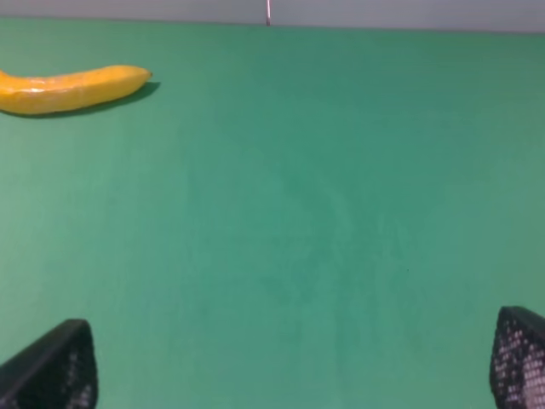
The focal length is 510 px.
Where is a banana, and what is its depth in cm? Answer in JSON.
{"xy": [25, 95], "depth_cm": 53.2}
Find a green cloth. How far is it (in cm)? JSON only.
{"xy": [301, 226], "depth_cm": 44.6}
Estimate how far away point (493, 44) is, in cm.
62.3
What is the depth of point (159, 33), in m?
0.659
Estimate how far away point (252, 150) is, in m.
0.511
